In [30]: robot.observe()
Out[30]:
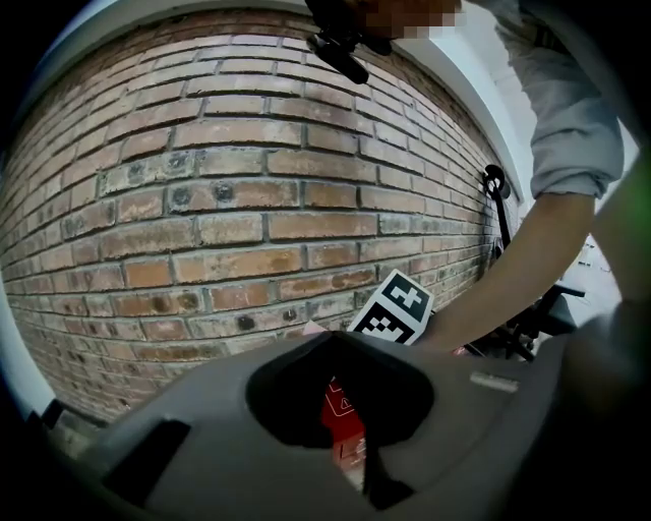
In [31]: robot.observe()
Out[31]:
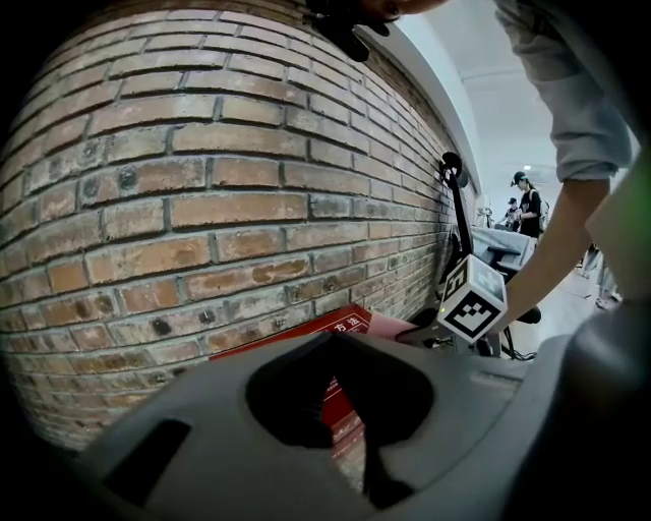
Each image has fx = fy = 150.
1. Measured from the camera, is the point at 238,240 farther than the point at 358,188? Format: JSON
{"estimate": false}
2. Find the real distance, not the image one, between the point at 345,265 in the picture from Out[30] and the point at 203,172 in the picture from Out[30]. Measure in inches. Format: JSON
{"estimate_in": 12.5}
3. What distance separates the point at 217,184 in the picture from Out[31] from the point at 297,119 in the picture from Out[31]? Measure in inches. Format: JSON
{"estimate_in": 7.7}
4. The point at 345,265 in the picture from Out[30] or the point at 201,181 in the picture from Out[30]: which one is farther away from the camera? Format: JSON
{"estimate": "point at 345,265 in the picture from Out[30]"}
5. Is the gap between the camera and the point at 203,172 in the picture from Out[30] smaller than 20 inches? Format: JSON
{"estimate": true}
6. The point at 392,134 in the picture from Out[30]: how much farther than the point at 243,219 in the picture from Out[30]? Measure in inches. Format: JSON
{"estimate_in": 3.1}
